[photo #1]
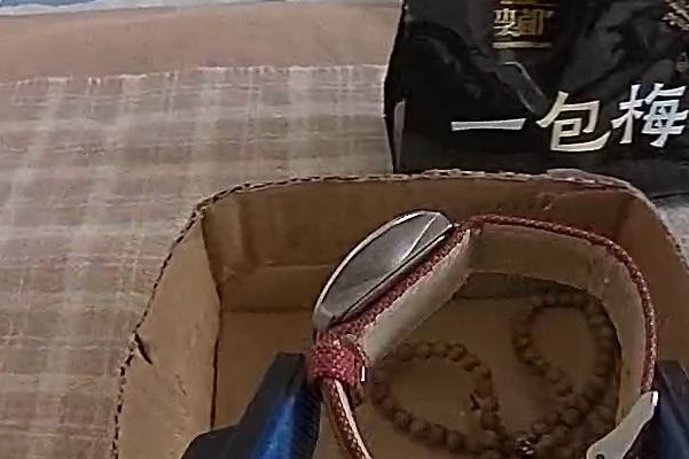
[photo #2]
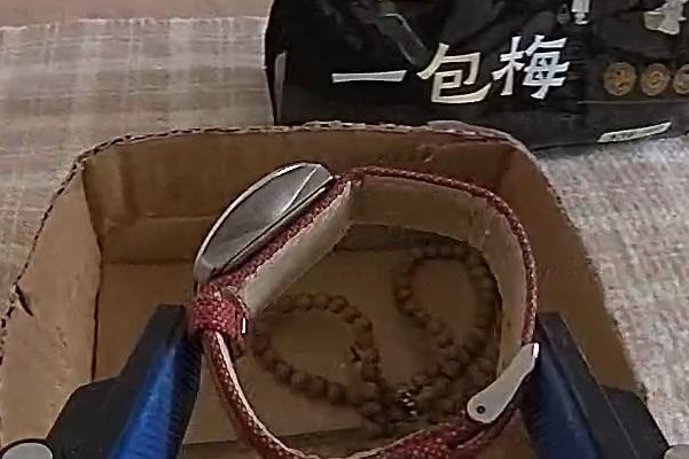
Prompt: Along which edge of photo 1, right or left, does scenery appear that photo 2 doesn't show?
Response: left

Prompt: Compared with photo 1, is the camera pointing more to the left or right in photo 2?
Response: right

